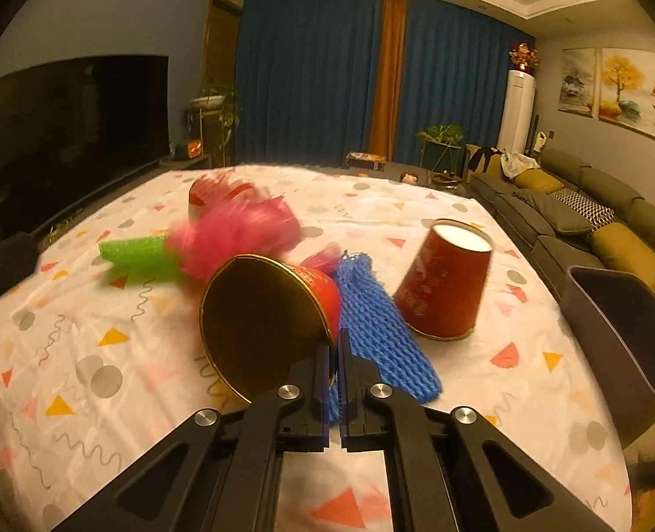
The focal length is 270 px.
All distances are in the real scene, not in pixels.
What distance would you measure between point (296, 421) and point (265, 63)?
3.511 metres

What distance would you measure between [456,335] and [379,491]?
141mm

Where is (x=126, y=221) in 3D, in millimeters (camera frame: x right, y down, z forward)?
(-328, -74, 351)

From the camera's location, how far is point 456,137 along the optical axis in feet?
3.893

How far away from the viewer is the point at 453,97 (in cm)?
246.1

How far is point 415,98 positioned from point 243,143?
2.138m

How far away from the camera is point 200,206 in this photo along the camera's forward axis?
0.219m

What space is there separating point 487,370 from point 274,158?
3.378 meters

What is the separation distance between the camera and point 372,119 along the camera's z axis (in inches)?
109.32

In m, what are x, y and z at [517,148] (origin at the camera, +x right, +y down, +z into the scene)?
(2.154, -1.359, 2.321)

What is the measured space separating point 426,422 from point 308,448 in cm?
3.4

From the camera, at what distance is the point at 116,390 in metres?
0.134

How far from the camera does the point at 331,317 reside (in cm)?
11.9

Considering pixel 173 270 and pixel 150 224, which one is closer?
pixel 173 270

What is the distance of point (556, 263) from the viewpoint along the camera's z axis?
98.9 centimetres

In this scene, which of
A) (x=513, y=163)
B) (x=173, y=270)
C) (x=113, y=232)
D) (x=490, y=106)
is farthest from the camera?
(x=490, y=106)

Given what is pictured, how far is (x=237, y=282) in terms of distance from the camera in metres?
0.129

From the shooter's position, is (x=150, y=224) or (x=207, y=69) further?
(x=207, y=69)

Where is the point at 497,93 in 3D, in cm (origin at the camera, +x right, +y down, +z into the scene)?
(203.1, -209.7, 229.3)

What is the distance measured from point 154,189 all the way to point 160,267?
35.4 centimetres

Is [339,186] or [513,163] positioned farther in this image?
[513,163]

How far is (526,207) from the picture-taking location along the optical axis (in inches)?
56.67

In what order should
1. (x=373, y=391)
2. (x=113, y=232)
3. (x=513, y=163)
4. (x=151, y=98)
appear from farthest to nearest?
(x=513, y=163) > (x=151, y=98) > (x=113, y=232) > (x=373, y=391)
